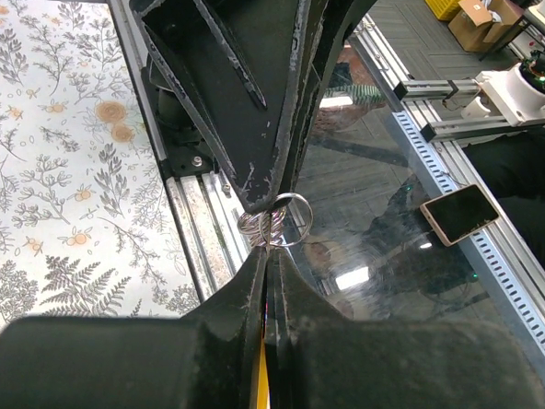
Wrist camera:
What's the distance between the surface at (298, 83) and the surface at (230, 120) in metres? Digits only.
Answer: 0.027
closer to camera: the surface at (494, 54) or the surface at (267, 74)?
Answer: surface at (267, 74)
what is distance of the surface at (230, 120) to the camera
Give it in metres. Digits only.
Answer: 0.129
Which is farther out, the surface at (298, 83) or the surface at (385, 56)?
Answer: surface at (385, 56)
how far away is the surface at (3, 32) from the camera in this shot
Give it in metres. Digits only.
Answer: 0.509
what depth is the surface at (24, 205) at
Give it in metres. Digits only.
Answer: 0.403
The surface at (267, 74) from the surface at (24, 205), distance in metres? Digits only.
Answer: 0.399
